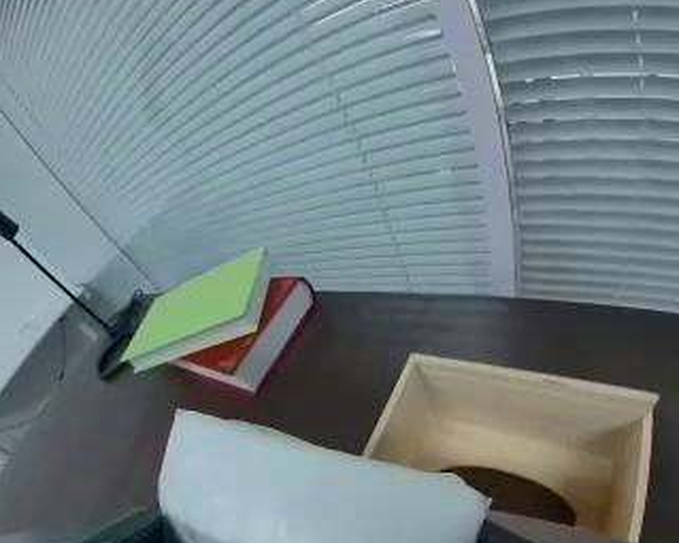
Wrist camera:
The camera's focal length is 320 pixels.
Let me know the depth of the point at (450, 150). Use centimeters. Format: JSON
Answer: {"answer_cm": 40.3}
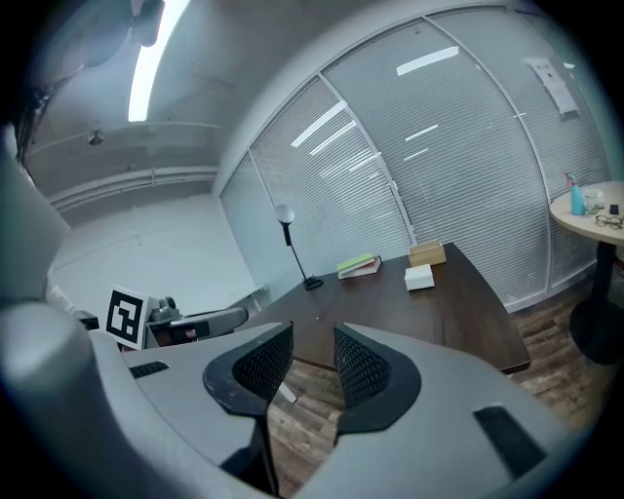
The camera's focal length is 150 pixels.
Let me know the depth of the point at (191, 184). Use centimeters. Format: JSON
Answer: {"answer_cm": 191.8}
